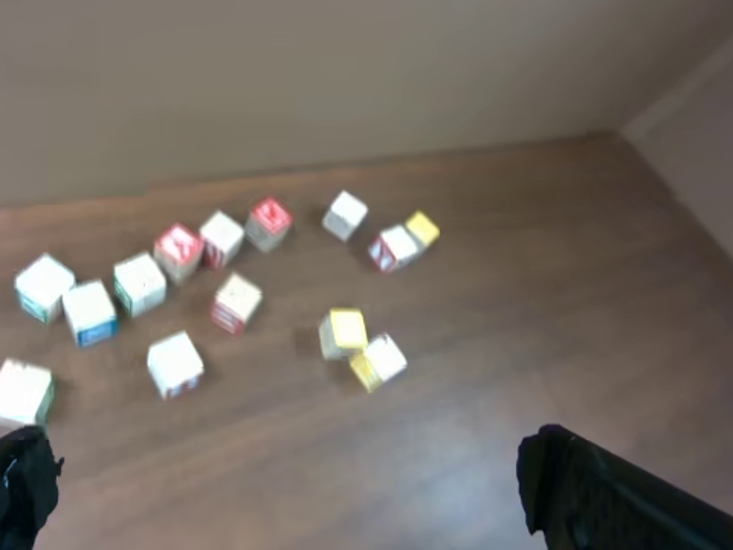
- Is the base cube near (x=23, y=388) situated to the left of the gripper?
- Yes
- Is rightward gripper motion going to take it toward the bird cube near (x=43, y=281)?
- No
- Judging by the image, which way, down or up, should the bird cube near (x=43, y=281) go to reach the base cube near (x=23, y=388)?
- Down
